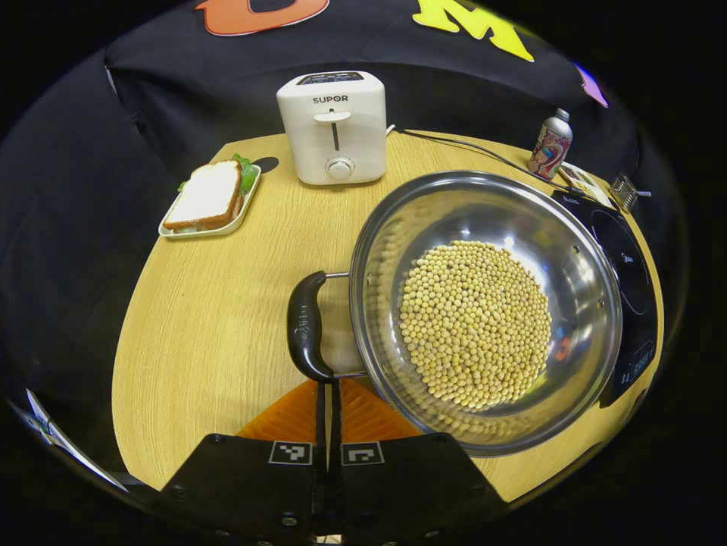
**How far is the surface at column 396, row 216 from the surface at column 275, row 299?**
138 mm.

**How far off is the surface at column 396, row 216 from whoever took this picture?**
193 mm.

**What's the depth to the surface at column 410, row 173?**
323 mm.

